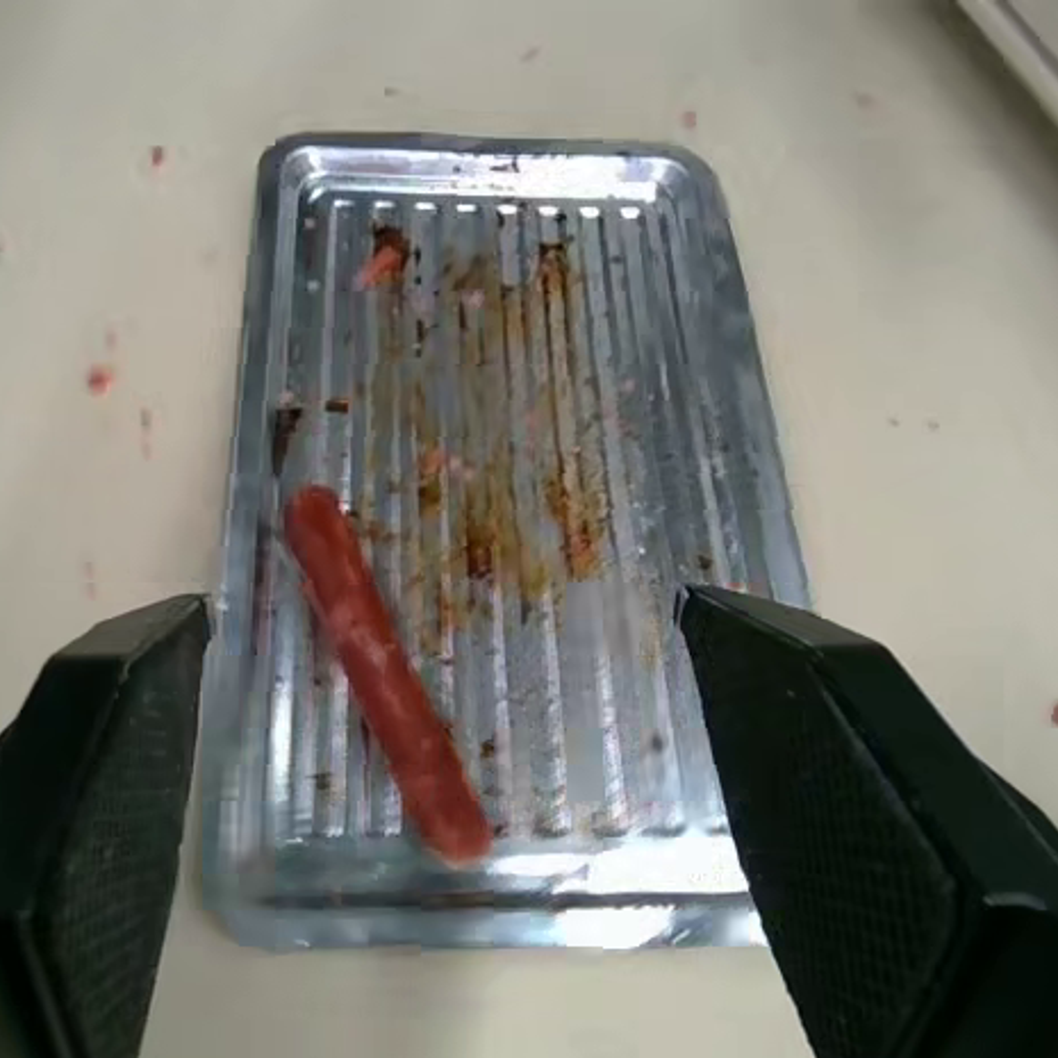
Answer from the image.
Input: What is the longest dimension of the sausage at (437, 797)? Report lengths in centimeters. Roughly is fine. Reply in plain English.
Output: I make the sausage at (437, 797) about 9 cm.
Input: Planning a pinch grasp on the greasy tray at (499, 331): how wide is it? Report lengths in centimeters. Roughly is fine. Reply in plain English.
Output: 14 cm or so.
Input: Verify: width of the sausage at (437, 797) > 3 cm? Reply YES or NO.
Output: NO
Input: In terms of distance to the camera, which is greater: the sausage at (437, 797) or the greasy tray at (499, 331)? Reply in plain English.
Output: I think the greasy tray.
